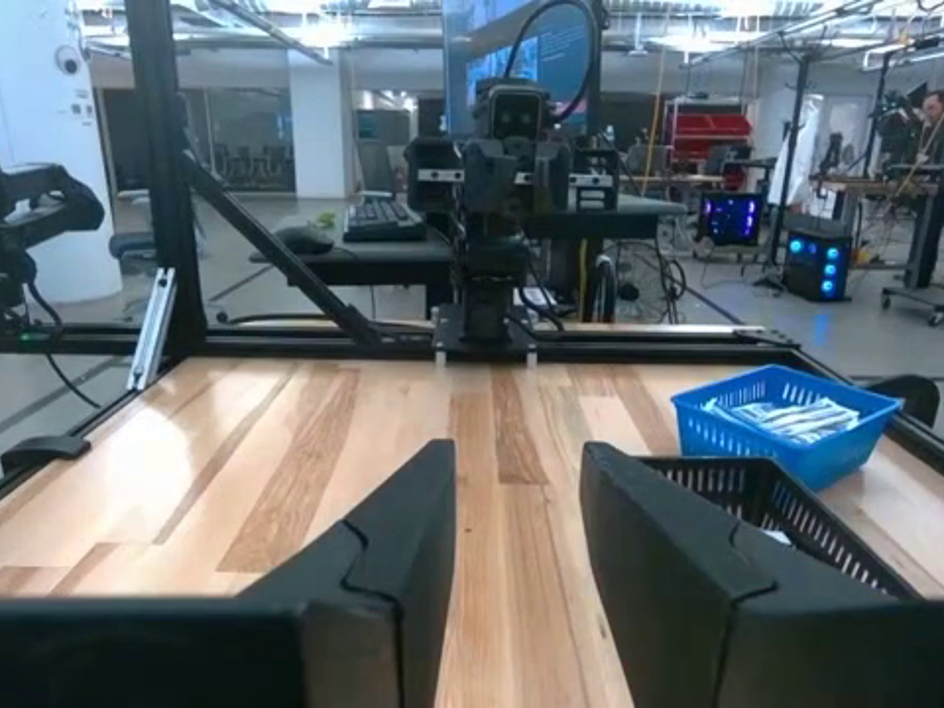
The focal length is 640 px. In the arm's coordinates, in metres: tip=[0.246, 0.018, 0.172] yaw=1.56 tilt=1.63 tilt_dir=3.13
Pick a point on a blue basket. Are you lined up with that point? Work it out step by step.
Blue basket: pixel (823, 461)
Spot straight below the gripper: below the picture
Error right in the picture ≈ 0.248 m
Error up in the picture ≈ 0.306 m
Picture right, in the arm's axes = (cos(yaw), sin(yaw)) = (cos(1.56), sin(1.56)) = (0.011, 1.000)
Picture up, in the arm's axes = (-sin(yaw), cos(yaw)) = (-1.000, 0.011)
Move = error right × picture right + error up × picture up = 0.248 × (0.011, 1.000) + 0.306 × (-1.000, 0.011) = (-0.303, 0.251) m
Goal = tip + move = (0.246, 0.018) + (-0.303, 0.251) = (-0.057, 0.269) m
Distance to move = √((-0.303)² + 0.251²) = 0.393 m
Lined up (within 0.02 m)? 0.393 ≥ 0.02, so no
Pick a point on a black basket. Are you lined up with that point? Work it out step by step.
Black basket: pixel (744, 484)
Spot straight below the gripper: below the picture
Error right in the picture ≈ 0.179 m
Error up in the picture ≈ 0.274 m
Picture right, in the arm's axes = (cos(yaw), sin(yaw)) = (cos(1.56), sin(1.56)) = (0.011, 1.000)
Picture up, in the arm's axes = (-sin(yaw), cos(yaw)) = (-1.000, 0.011)
Move = error right × picture right + error up × picture up = 0.179 × (0.011, 1.000) + 0.274 × (-1.000, 0.011) = (-0.272, 0.182) m
Goal = tip + move = (0.246, 0.018) + (-0.272, 0.182) = (-0.026, 0.200) m
Distance to move = √((-0.272)² + 0.182²) = 0.327 m
Lined up (within 0.02 m)? 0.327 ≥ 0.02, so no
